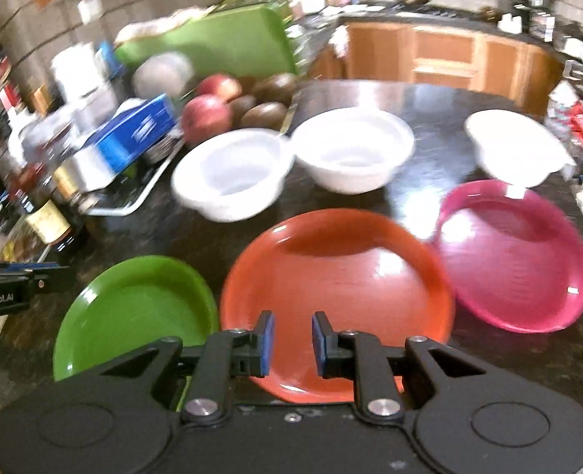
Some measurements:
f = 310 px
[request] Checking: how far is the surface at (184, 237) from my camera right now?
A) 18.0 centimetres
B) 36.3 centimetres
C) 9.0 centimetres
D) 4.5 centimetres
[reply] B) 36.3 centimetres
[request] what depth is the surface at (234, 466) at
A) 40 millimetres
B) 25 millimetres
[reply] A) 40 millimetres
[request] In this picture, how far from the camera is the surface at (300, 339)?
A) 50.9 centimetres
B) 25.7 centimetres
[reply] B) 25.7 centimetres
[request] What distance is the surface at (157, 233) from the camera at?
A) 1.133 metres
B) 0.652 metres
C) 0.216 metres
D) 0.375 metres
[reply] D) 0.375 metres
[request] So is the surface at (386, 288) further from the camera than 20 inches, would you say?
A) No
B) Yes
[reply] A) No
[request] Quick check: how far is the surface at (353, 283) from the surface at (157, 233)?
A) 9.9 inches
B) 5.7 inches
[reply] A) 9.9 inches
